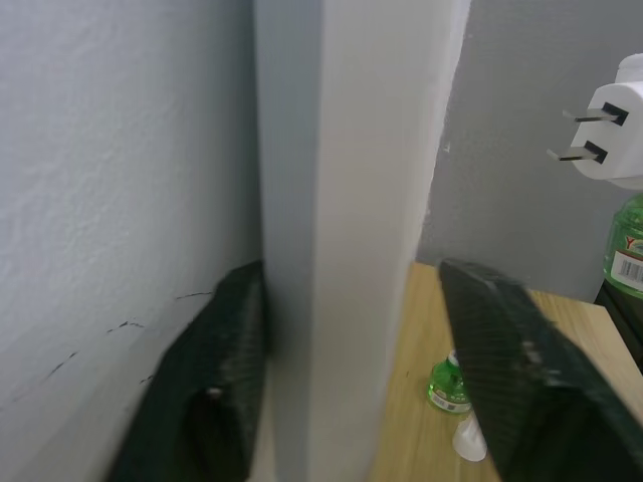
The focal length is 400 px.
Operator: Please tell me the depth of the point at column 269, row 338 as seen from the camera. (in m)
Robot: Around 0.09 meters
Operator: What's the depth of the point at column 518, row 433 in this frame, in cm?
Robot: Around 6 centimeters
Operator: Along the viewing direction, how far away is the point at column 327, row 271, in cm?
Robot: Around 7 centimeters
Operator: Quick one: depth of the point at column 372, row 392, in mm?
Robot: Around 89 millimeters
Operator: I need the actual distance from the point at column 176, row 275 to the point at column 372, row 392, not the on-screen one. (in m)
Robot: Around 0.05 meters
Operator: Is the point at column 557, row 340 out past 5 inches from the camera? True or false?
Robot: False
